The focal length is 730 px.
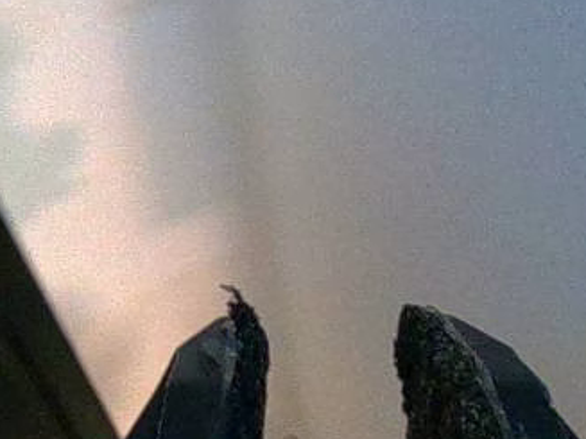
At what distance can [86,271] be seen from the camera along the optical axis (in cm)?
58.8

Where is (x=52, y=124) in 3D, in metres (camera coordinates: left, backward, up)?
(0.167, -0.501, 0.067)

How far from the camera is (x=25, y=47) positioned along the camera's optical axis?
463mm

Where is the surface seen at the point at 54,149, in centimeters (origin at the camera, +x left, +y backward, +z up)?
(17.0, -51.2, 5.1)

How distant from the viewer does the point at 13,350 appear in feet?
1.932

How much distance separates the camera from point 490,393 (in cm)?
8.4

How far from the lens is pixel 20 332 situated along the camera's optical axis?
1.921 ft

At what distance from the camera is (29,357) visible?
603mm

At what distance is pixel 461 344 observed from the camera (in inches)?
3.78

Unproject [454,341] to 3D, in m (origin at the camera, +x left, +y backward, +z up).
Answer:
(-0.022, -0.098, -0.016)

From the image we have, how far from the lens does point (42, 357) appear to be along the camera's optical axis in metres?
0.612

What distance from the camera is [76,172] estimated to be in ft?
1.736
